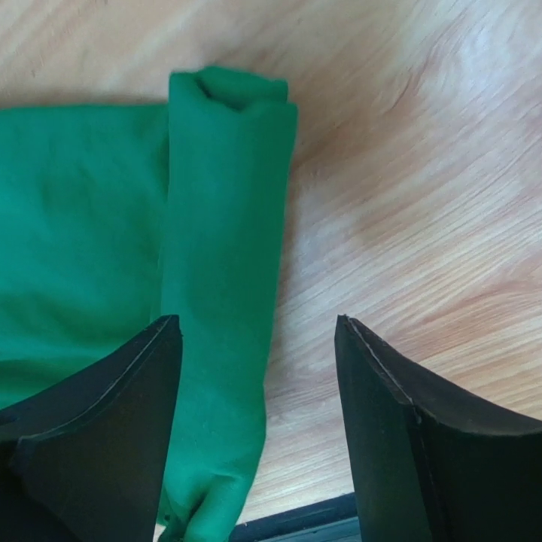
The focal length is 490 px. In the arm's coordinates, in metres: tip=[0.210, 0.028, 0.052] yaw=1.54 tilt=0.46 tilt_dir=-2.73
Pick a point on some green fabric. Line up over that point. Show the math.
Green fabric: at (1, 234)
Going straight down, the gripper lands at: (272, 284)
Error right in the image ~ -0.116 m
Error up in the image ~ 0.005 m
Image right, in the arm's axes = (cos(yaw), sin(yaw)) = (cos(1.54), sin(1.54)) = (0.031, 1.000)
Image up, in the arm's axes = (-sin(yaw), cos(yaw)) = (-1.000, 0.031)
Move = error right * image right + error up * image up = -0.116 * (0.031, 1.000) + 0.005 * (-1.000, 0.031) = (-0.009, -0.116) m
Goal = tip + move = (0.210, 0.028) + (-0.009, -0.116) = (0.201, -0.088) m
Length of the move = sqrt((-0.009)**2 + (-0.116)**2) = 0.116 m
Lined up before moving (within 0.02 m)? 0.116 >= 0.02, so no
